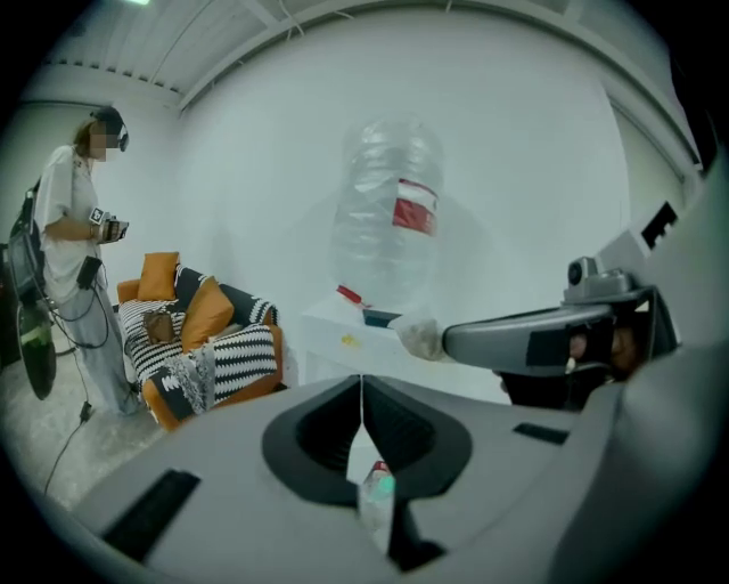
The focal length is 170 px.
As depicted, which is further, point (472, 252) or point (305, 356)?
point (472, 252)

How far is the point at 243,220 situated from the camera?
84.3 cm

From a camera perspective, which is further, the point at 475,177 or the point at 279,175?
the point at 279,175

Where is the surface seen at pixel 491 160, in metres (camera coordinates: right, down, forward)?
(0.458, -0.475, 0.444)

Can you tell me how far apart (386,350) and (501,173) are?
0.710 metres

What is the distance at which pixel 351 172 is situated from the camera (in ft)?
1.125

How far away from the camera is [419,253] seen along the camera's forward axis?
381mm

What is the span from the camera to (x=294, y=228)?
74.0 centimetres

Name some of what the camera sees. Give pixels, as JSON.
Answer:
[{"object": "person", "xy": [80, 286]}]

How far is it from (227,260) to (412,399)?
1.294 m

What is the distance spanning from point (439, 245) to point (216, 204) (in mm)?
1414

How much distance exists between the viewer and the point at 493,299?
534mm

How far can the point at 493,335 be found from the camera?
81 mm

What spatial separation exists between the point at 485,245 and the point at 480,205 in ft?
0.466

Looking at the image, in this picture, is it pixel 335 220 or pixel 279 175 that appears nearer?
pixel 335 220

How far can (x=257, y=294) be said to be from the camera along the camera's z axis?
88.9cm

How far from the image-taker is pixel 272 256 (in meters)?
0.807

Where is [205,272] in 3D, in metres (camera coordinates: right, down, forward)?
(-1.248, -0.155, 1.062)
